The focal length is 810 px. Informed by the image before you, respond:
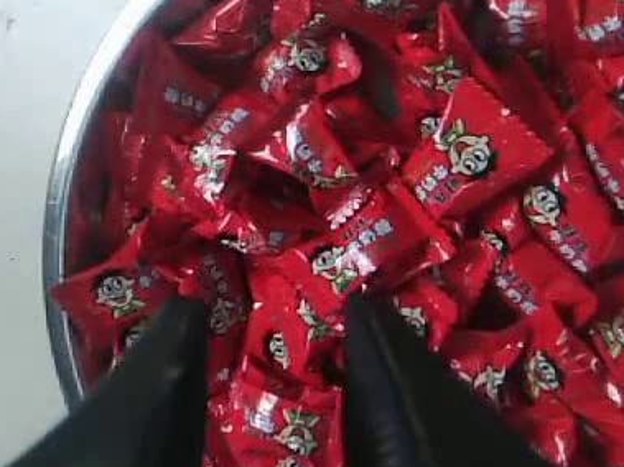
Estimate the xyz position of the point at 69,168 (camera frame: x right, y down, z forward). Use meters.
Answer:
(-0.076, -0.020, 0.250)

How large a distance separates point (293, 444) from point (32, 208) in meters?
0.136

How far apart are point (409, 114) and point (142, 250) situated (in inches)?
3.66

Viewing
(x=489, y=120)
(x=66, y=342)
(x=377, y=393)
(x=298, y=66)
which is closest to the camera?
(x=377, y=393)

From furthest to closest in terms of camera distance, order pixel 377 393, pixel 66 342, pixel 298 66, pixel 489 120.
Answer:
1. pixel 66 342
2. pixel 298 66
3. pixel 489 120
4. pixel 377 393

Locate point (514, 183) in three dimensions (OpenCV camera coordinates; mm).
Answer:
(54, -14, 220)

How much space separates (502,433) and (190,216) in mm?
180

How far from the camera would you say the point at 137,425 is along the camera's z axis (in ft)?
0.272

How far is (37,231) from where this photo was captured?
306 mm

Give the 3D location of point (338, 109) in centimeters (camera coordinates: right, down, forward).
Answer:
(0.8, -3.8, 24.4)

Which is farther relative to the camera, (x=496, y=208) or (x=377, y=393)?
(x=496, y=208)

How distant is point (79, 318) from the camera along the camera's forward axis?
255 mm

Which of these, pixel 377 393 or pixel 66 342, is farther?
pixel 66 342

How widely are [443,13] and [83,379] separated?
6.21 inches

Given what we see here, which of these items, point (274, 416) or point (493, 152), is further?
point (274, 416)

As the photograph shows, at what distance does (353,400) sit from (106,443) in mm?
40

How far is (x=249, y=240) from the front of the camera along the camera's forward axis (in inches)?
9.40

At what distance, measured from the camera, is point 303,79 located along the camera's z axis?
0.793 ft

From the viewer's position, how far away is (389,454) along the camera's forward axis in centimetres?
9.0

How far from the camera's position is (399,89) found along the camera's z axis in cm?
24.6

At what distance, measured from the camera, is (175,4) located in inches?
9.20

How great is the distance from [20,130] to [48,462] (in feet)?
0.815

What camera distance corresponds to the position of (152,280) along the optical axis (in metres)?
0.254
